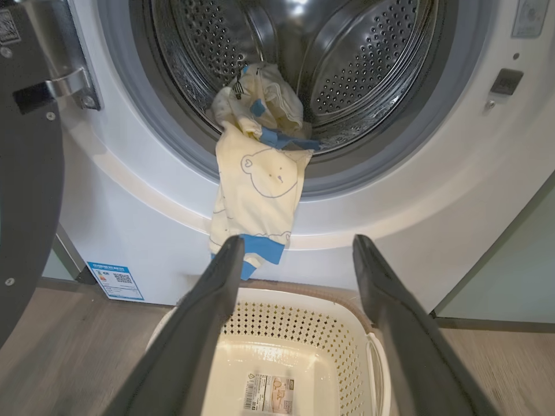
Who's farther from the camera here, the spot at (351, 400) or the spot at (22, 130)?
That's the spot at (351, 400).
As seen in the photo, which lies farther from the camera: the spot at (362, 346) or the spot at (243, 179)?
The spot at (362, 346) is further.
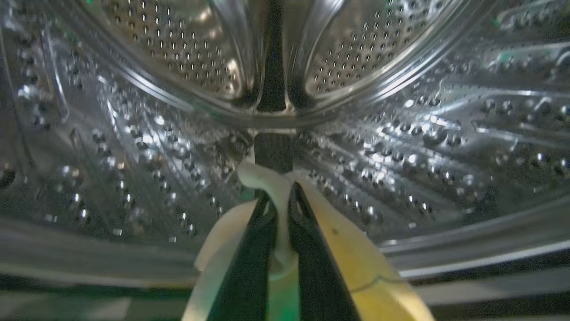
Who's farther from the camera here, the spot at (403, 51) or the spot at (74, 286)?
That's the spot at (403, 51).
As seen in the photo, which lies farther from the camera: the spot at (339, 84) or the spot at (75, 272)?
The spot at (339, 84) is further.
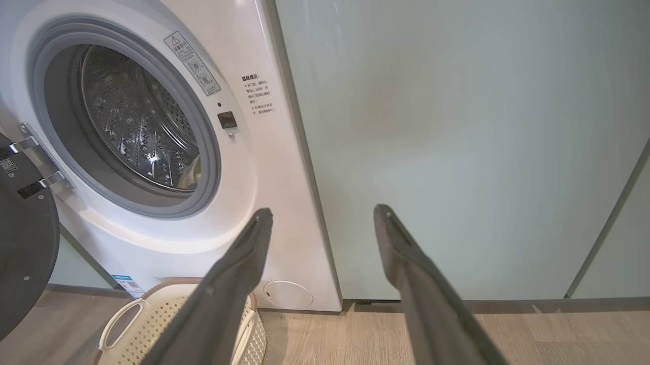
Who's farther from the camera here, the spot at (175, 217) or the spot at (559, 175)?
That's the spot at (175, 217).
As seen in the photo, which lies farther from the camera: the spot at (120, 187) or the spot at (537, 26)?
The spot at (120, 187) is further.
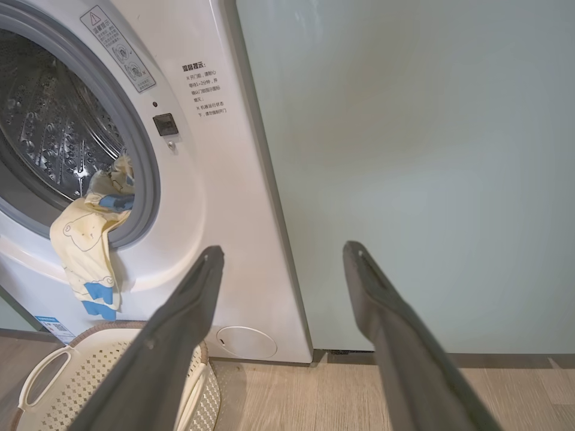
Who's farther from the camera here, the spot at (38, 196) or the spot at (293, 250)?
That's the spot at (38, 196).
As seen in the photo, which lies farther from the camera: the spot at (214, 20) or the spot at (232, 381)?
The spot at (232, 381) is further.
